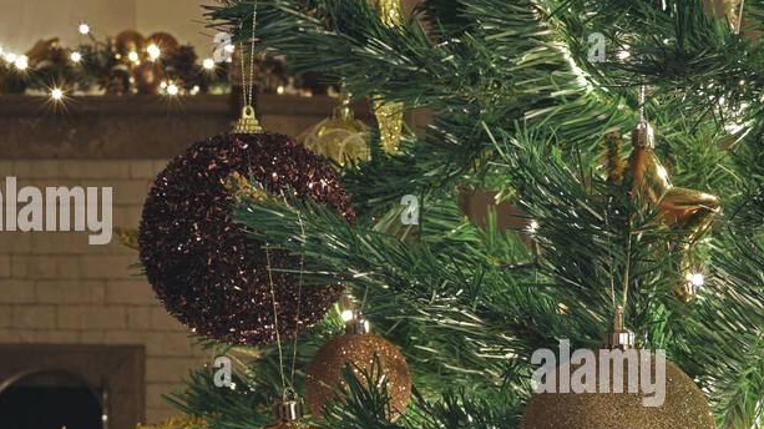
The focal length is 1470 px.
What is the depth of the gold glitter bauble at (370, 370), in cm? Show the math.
Endpoints: (305, 376), (411, 376)
Physical size ≈ 7.8 cm
Size in pixels = 411 - 305 = 106 px
Distance = focal length · physical size / size in pixels = 1470 · 7.8 / 106 = 108.2 cm
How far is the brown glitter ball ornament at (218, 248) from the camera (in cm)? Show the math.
Endpoints: (140, 215), (349, 215)
Physical size ≈ 15.5 cm
Size in pixels = 349 - 140 = 209 px
Distance = focal length · physical size / size in pixels = 1470 · 15.5 / 209 = 109.0 cm
